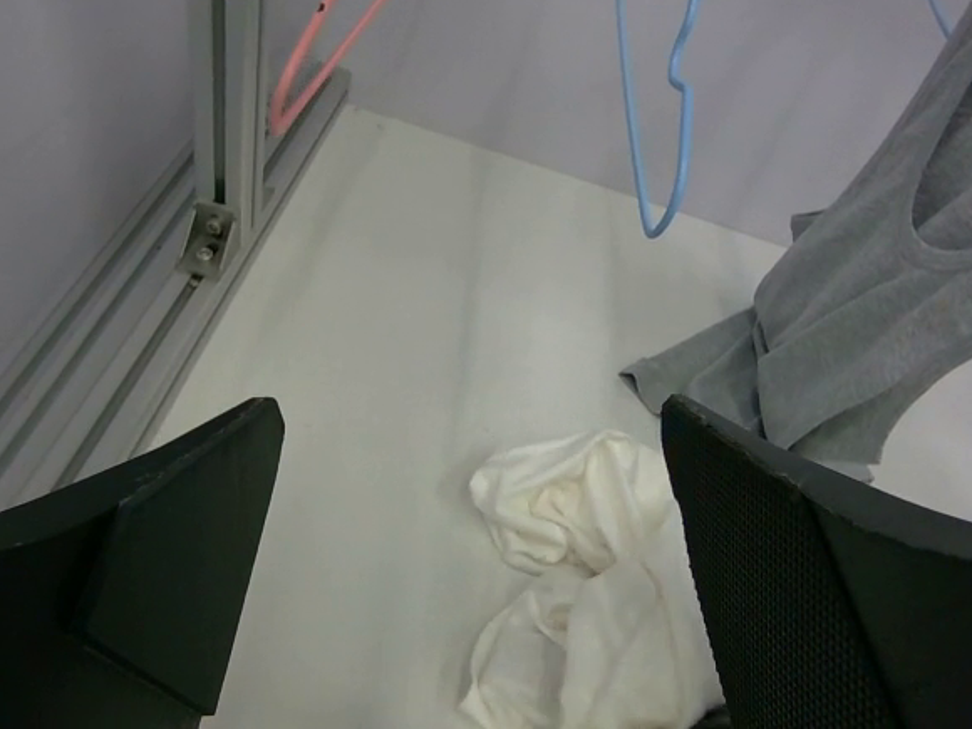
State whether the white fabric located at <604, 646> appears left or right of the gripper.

My answer: right.

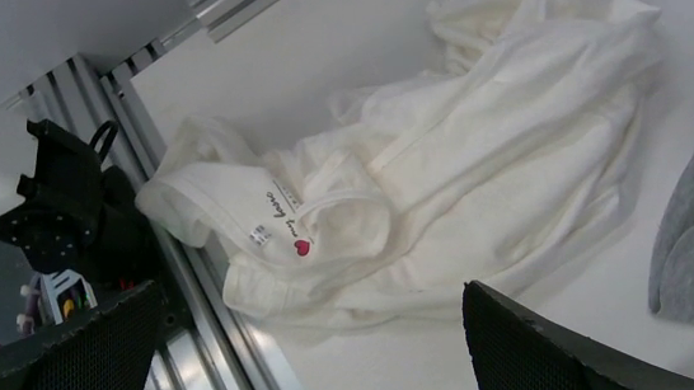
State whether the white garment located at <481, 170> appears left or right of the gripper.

My answer: right.

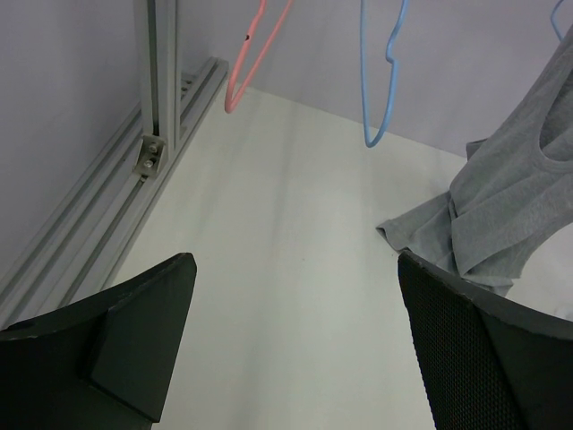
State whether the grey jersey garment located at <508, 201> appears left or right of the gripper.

My answer: right.

